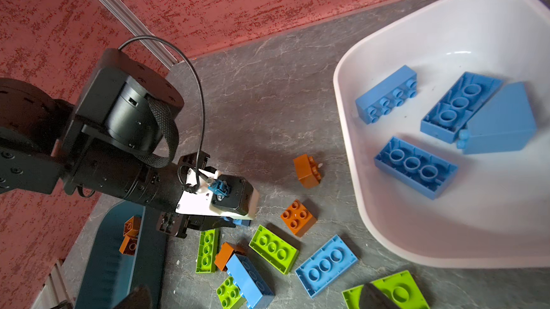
Prompt: Need to move the gripper away from the orange brick located at (228,248) — which way sideways should it go?
Response: right

Prompt: From the viewpoint of the camera, is the blue brick located at (331,260) to the right or left of the orange brick located at (228,248)?
Response: right

Prompt: Is the claw left of the orange-brown lego located at (297,218)?
Response: yes

